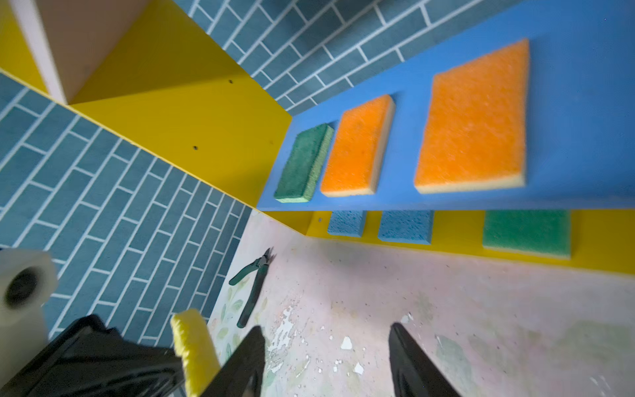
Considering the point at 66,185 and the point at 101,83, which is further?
the point at 66,185

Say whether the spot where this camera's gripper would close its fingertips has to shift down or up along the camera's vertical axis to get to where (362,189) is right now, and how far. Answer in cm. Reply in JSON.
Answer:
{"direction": "up", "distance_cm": 6.9}

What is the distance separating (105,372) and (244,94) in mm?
393

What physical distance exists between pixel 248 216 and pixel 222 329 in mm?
356

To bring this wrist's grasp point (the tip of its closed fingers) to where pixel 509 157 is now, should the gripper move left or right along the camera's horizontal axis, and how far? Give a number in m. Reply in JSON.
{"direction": "right", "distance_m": 0.126}

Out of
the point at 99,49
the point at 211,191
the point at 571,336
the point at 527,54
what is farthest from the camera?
the point at 211,191

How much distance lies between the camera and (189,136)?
1.116 ft

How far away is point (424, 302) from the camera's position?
0.30 meters

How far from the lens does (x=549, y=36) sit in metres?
0.19

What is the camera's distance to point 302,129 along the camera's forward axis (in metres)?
0.42

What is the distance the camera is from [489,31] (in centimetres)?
22.8

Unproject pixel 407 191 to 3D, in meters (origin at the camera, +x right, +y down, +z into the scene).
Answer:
(0.081, -0.014, 0.215)

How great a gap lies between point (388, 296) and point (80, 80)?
1.505 ft

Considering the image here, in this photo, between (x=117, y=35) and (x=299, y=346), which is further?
(x=299, y=346)

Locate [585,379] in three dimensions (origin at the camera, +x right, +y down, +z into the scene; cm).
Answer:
(22.7, 13.8, 19.1)

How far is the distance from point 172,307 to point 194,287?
0.237 feet

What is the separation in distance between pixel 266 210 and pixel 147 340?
0.52 meters

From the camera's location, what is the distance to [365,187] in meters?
0.23

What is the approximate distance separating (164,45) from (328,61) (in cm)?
31.1

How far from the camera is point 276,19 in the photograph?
1.471ft

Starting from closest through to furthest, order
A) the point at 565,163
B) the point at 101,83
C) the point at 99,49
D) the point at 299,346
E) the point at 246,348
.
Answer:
the point at 246,348, the point at 565,163, the point at 99,49, the point at 101,83, the point at 299,346

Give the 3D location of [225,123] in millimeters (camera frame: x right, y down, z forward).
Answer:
(-165, -135, 380)

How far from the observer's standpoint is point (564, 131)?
15.2 cm

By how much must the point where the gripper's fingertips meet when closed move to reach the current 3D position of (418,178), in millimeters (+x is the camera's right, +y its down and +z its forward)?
(82, -74, 95)

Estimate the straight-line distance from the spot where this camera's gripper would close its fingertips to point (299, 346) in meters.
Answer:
0.36

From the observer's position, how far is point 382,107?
0.26 meters

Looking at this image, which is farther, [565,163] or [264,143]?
[264,143]
